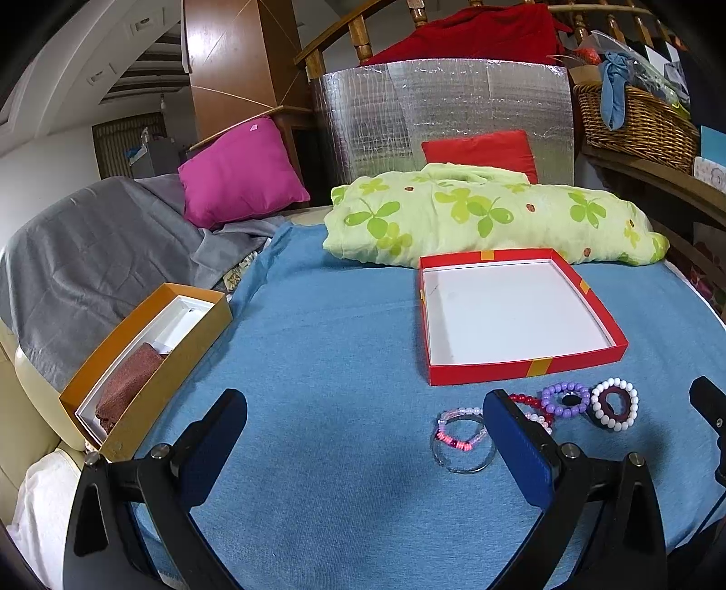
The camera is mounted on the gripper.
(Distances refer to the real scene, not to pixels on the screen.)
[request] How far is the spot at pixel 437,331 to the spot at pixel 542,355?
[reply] The spot at pixel 437,331 and the spot at pixel 542,355 sit about 5.7 inches from each other.
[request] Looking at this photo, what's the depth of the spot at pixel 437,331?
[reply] The range from the camera to the spot at pixel 437,331 is 14.3 inches.
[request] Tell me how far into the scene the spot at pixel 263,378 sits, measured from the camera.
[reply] The range from the camera to the spot at pixel 263,378 is 13.9 inches.
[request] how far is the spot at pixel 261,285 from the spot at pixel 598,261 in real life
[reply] Measured in 3D, the distance from the spot at pixel 598,261 to the spot at pixel 261,285 is 29.2 inches.
